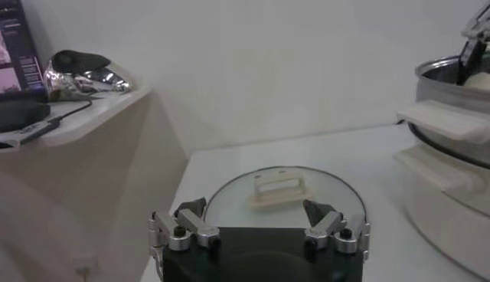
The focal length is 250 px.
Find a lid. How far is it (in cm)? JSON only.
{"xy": [257, 201], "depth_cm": 42.7}
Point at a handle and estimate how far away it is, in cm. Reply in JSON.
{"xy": [462, 124], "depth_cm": 22.7}
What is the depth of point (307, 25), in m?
0.600
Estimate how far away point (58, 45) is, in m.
0.619
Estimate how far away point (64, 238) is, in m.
0.880
